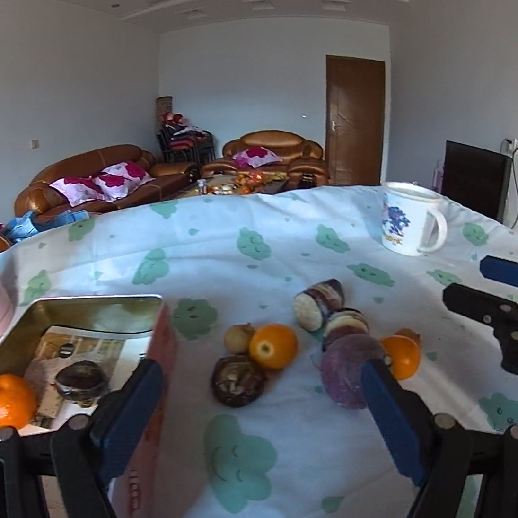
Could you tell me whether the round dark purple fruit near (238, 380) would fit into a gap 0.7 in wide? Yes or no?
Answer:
No.
